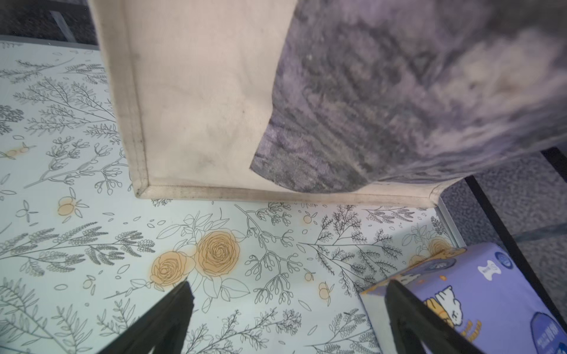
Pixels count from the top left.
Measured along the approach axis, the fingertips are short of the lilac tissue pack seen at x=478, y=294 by 0.039 m.
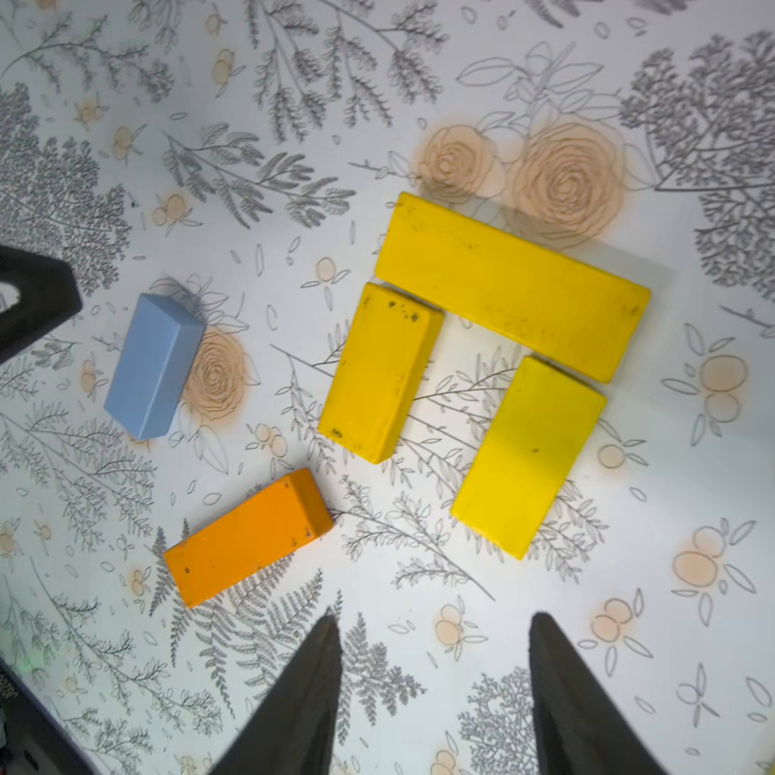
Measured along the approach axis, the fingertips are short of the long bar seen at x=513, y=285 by 0.080 m.
